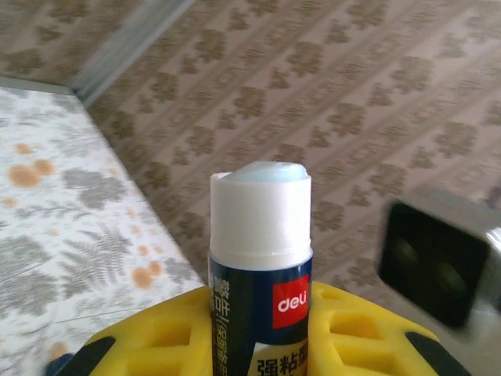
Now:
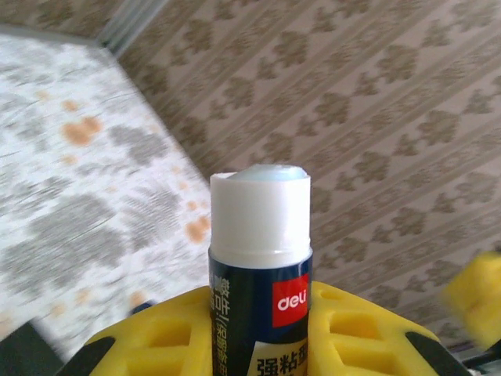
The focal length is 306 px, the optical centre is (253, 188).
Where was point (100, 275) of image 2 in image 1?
[19, 323]
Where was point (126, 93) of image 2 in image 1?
[89, 138]
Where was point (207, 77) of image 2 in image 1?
[172, 125]
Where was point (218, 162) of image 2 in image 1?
[179, 206]
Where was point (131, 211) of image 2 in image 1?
[71, 255]
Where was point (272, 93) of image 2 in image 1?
[232, 142]
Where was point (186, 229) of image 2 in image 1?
[133, 274]
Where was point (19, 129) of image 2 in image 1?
out of view
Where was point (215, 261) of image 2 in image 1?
on the gripper
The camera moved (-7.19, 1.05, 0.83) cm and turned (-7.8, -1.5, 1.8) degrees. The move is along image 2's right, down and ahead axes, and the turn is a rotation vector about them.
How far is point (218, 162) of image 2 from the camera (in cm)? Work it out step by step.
In image 1: (179, 206)
Lens distortion: small
Corrected for the turn = (179, 206) rotated by (7.8, 1.5, -1.8) degrees = (187, 166)
Disparity in x = 187 - 218 = -31 px
Pixels from centre = 187 - 253 = -66 px
Depth = (focal length × move right - pixels from centre × move ahead) / disparity = (306 × (-7.19) - (-66) × 0.83) / (-31) = (-2200.14 - (-54.78)) / (-31) = -2145.36 / (-31) = 69.2 cm
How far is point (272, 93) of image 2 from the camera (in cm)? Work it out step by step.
In image 1: (232, 142)
Lens distortion: small
Corrected for the turn = (232, 142) rotated by (7.8, 1.5, -1.8) degrees = (237, 99)
Disparity in x = 237 - 272 = -35 px
Pixels from centre = 237 - 253 = -16 px
Depth = (focal length × move right - pixels from centre × move ahead) / disparity = (306 × (-7.19) - (-16) × 0.83) / (-35) = (-2200.14 - (-13.28)) / (-35) = -2186.86 / (-35) = 62.5 cm
